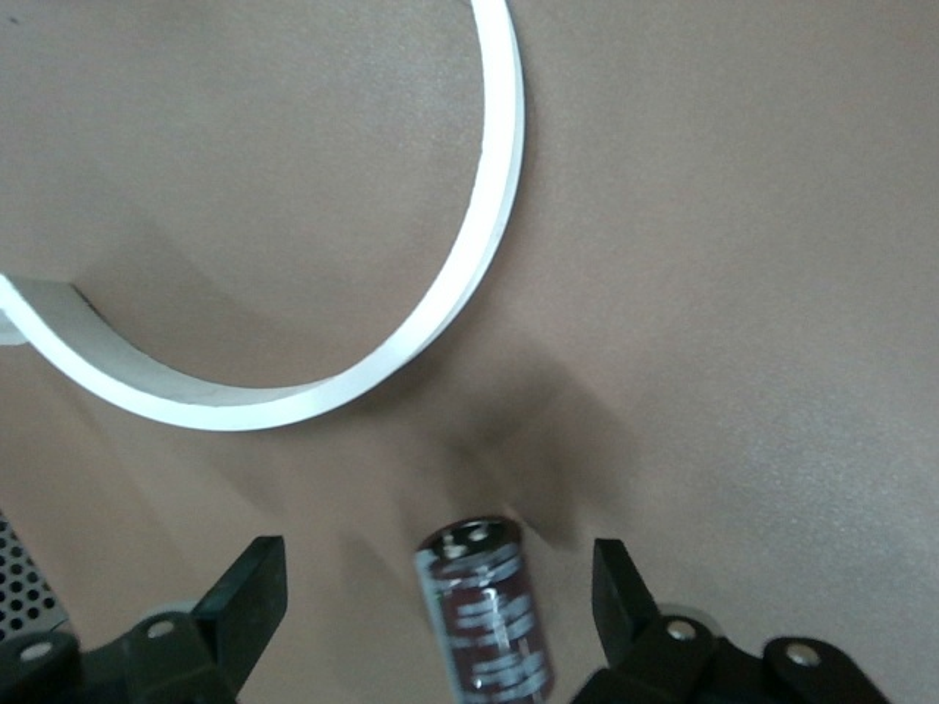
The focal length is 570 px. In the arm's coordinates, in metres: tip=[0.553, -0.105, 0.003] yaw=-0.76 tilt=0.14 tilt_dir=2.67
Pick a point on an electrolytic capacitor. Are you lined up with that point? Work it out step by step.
Electrolytic capacitor: at (489, 615)
Spot straight below the gripper: (438, 573)
Offset right in the picture ≈ 0.017 m
Offset up in the picture ≈ -0.002 m
Picture right, in the arm's axes = (cos(yaw), sin(yaw)) = (cos(-0.76), sin(-0.76)) = (0.725, -0.689)
Picture up, in the arm's axes = (-sin(yaw), cos(yaw)) = (0.689, 0.725)
Move = offset right · picture right + offset up · picture up = 0.017 · (0.725, -0.689) + (-0.002) · (0.689, 0.725) = (0.011, -0.013) m
New position = tip + move = (0.553, -0.105) + (0.011, -0.013) = (0.564, -0.118) m
Distance to move = √(0.011² + (-0.013)²) = 0.017 m
Lined up (within 0.02 m)? 0.017 < 0.02, so yes
